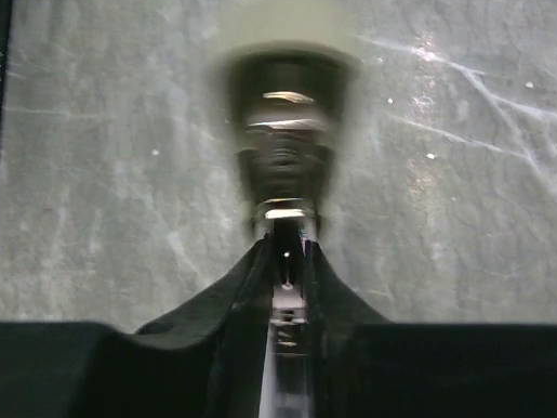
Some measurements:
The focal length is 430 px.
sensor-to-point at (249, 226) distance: 188 mm.
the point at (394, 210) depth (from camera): 177 mm.
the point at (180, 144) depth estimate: 197 mm.
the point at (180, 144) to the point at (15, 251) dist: 95 mm.
